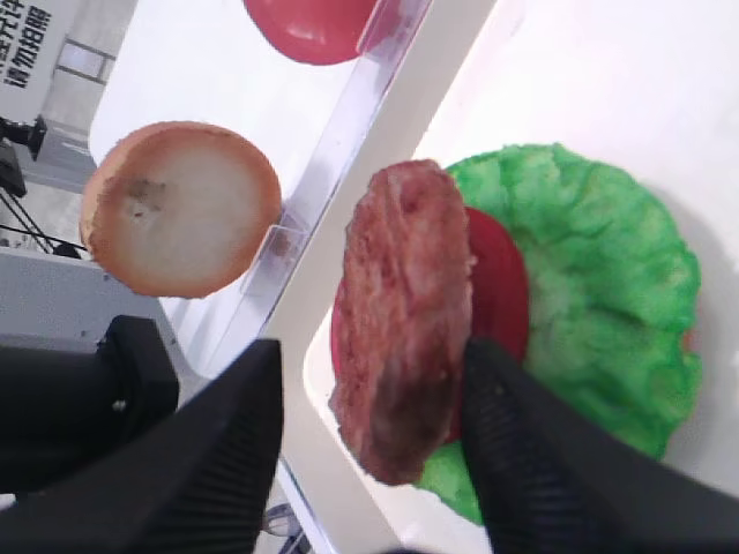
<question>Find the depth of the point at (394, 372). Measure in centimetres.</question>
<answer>About 11.7 cm.</answer>
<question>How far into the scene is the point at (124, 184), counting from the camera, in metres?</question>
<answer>0.258 m or so.</answer>
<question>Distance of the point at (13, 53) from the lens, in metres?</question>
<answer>I'd estimate 2.544 m.</answer>
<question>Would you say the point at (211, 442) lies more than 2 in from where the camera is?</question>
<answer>yes</answer>
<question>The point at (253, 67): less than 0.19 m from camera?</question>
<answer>no</answer>
